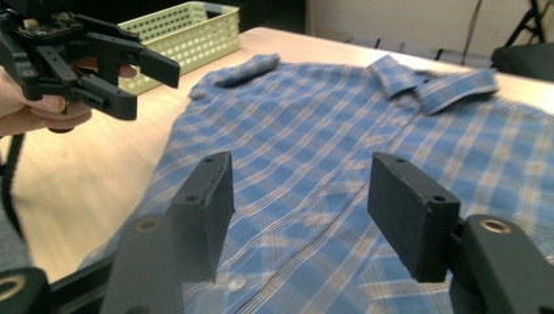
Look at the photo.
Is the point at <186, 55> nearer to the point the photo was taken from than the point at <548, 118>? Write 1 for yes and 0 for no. 0
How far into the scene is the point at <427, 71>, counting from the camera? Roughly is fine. 43 cm.
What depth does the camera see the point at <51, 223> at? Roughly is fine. 31 cm.
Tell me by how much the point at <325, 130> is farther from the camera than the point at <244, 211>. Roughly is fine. 9 cm.
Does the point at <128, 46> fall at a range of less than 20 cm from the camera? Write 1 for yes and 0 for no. 0
